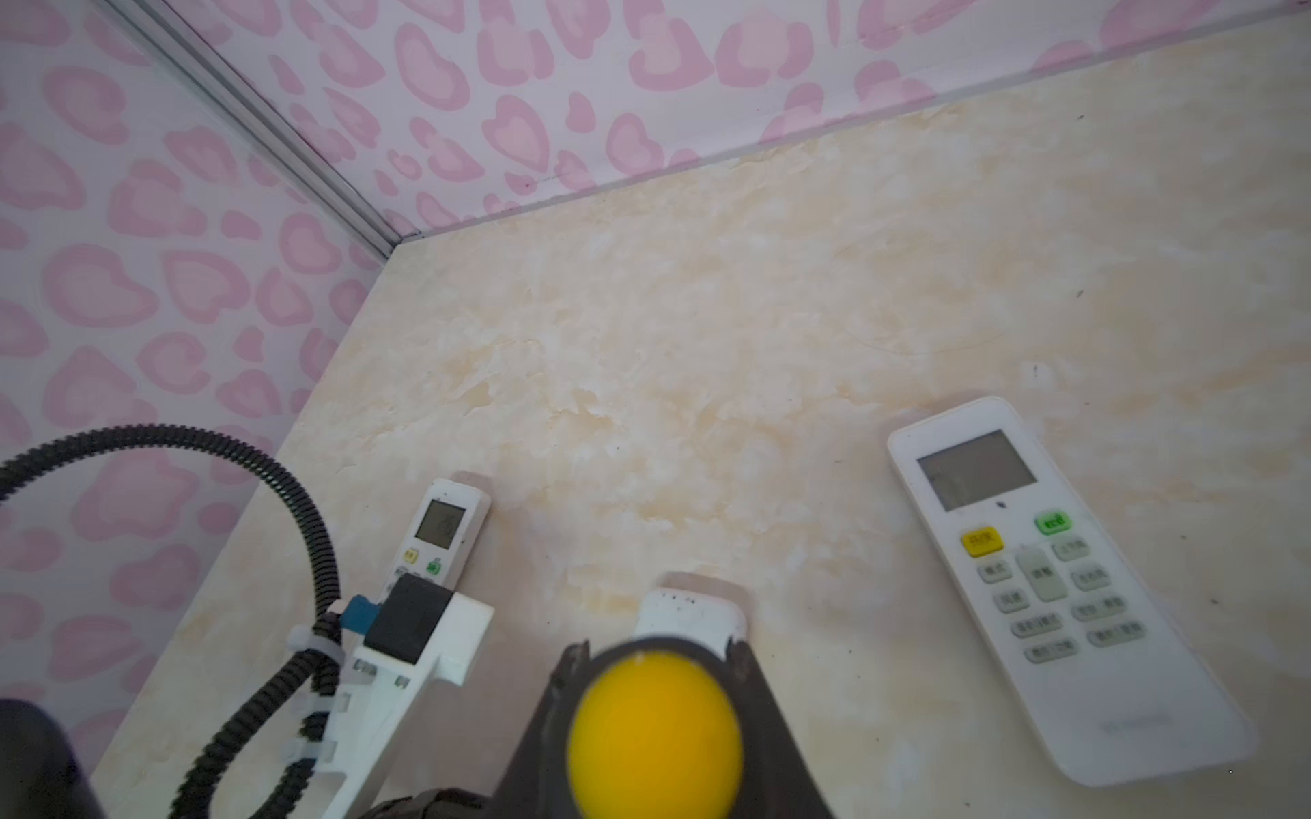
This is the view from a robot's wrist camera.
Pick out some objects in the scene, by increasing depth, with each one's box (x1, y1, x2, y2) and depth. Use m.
white remote control: [888, 397, 1257, 786]; 0.154 m
white plastic object: [283, 737, 336, 765]; 0.183 m
white plastic object: [633, 588, 748, 659]; 0.228 m

